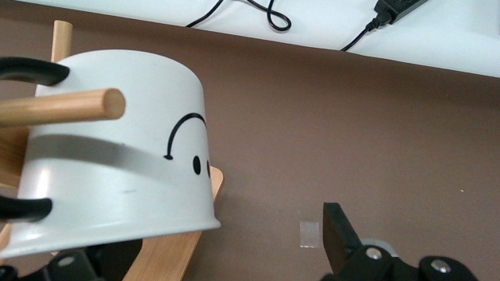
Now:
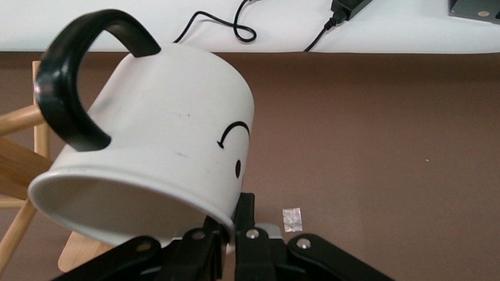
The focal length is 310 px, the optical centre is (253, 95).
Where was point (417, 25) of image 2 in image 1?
[465, 40]
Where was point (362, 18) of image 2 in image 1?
[407, 24]
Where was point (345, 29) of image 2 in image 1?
[387, 32]
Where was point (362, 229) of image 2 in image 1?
hidden
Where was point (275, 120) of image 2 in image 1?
[302, 121]
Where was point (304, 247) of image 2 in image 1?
on the gripper
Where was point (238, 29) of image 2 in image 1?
[272, 15]
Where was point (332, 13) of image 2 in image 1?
[376, 13]
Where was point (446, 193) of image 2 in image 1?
[479, 230]
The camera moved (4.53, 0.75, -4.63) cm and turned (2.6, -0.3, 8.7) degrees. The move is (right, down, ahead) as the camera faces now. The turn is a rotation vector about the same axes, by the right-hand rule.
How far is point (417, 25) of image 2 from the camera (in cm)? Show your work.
In image 1: (465, 40)
Lens distortion: small
With the camera's turn undone = (465, 40) rotated by (-2.6, 0.3, -8.7) degrees = (456, 23)
Disparity in x = 456 - 417 = 39 px
Pixels from centre = 456 - 253 = 203 px
Depth = (focal length * move right - pixels from centre * move ahead) / disparity = (310 * 4.53 - 203 * (-4.63)) / 39 = (1404.3 - (-939.89)) / 39 = 2344.19 / 39 = 60.1 cm
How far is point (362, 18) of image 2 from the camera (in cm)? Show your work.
In image 1: (407, 24)
Lens distortion: small
With the camera's turn undone = (407, 24) rotated by (-2.6, 0.3, -8.7) degrees = (396, 16)
Disparity in x = 396 - 362 = 34 px
Pixels from centre = 396 - 253 = 143 px
Depth = (focal length * move right - pixels from centre * move ahead) / disparity = (310 * 4.53 - 143 * (-4.63)) / 34 = (1404.3 - (-662.09)) / 34 = 2066.39 / 34 = 60.8 cm
